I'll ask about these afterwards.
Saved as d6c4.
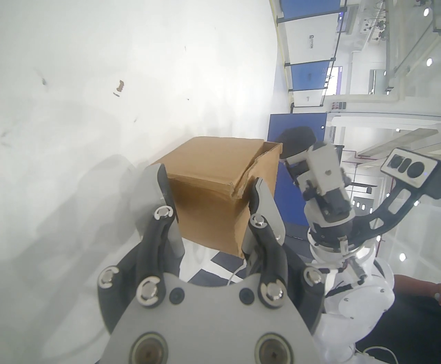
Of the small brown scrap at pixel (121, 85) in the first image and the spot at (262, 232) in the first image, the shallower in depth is the spot at (262, 232) in the first image.
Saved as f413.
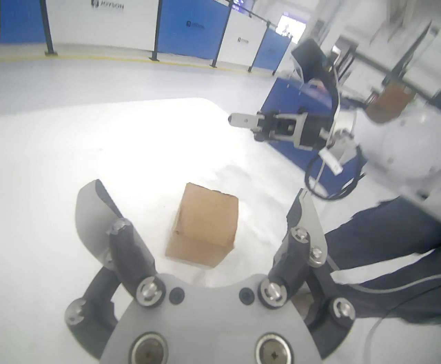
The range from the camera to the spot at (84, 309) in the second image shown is 6.3 centimeters.
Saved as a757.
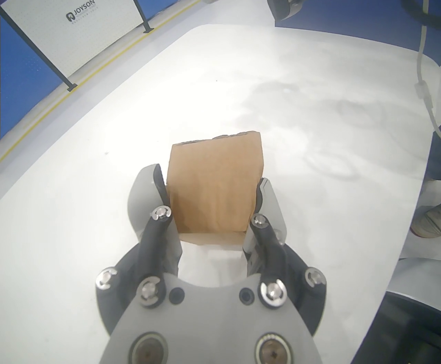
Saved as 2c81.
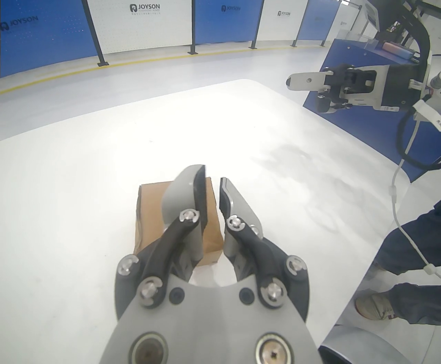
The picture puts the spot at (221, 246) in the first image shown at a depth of 14.3 centimeters.
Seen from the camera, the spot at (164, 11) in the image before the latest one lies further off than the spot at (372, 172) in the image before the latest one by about 229.8 centimeters.
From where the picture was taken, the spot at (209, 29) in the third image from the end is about 292.6 centimeters away.
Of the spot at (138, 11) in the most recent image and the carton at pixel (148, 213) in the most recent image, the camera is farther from the spot at (138, 11) in the most recent image.
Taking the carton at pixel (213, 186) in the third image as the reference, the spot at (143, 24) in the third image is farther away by 225.4 centimeters.
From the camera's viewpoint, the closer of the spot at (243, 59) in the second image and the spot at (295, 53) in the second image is the spot at (295, 53) in the second image.
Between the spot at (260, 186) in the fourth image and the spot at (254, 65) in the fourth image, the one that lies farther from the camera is the spot at (254, 65) in the fourth image.
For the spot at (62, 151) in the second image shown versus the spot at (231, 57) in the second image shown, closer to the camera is the spot at (62, 151) in the second image shown.
